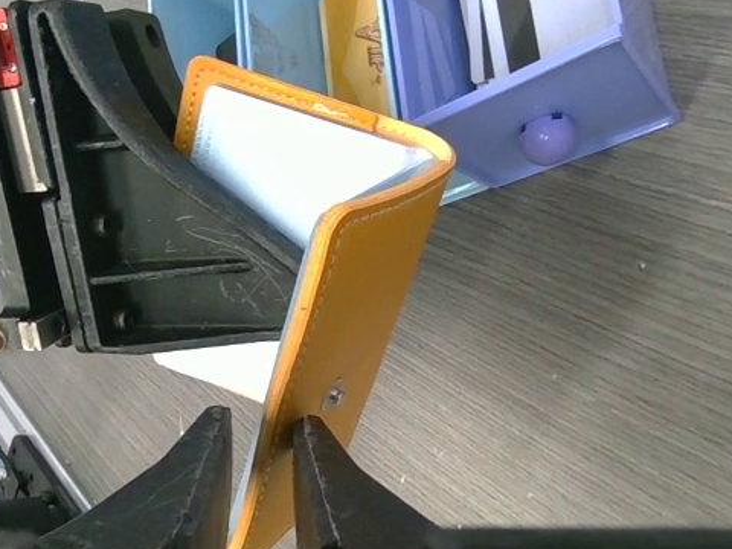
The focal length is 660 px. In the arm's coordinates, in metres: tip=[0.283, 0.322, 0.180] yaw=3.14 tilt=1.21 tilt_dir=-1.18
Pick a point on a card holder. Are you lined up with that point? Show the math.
Card holder: at (371, 232)
Where the gripper would land, going straight down: (553, 439)
Error right in the picture ≈ 0.034 m (as if seen from straight overhead; perspective puts the point's pixel left of the landing spot)
Error up in the picture ≈ 0.036 m
Picture right, in the arm's axes = (cos(yaw), sin(yaw)) = (cos(3.14), sin(3.14)) = (-1.000, 0.002)
Picture up, in the arm's axes = (-sin(yaw), cos(yaw)) = (-0.002, -1.000)
Move = error right × picture right + error up × picture up = 0.034 × (-1.000, 0.002) + 0.036 × (-0.002, -1.000) = (-0.034, -0.036) m
New position = tip + move = (0.283, 0.322) + (-0.034, -0.036) = (0.249, 0.286) m
Distance to move = √((-0.034)² + (-0.036)²) = 0.050 m
Lined up (within 0.02 m)? 0.050 ≥ 0.02, so no
